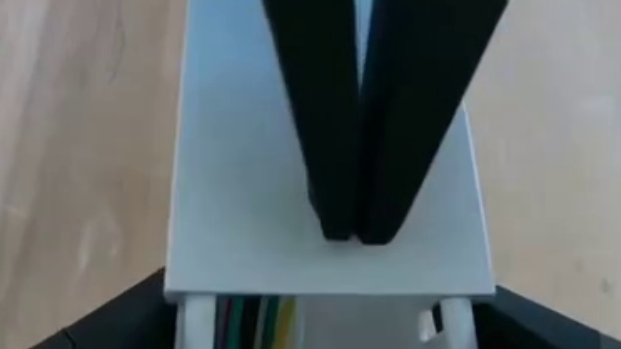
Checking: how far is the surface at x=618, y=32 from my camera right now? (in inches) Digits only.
7.1
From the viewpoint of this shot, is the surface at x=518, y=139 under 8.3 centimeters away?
No
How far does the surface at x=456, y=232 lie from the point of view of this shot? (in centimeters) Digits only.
9.4
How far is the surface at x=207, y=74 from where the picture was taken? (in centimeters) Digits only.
10.3
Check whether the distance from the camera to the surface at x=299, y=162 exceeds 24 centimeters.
No
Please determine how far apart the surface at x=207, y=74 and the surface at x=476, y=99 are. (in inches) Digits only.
3.5
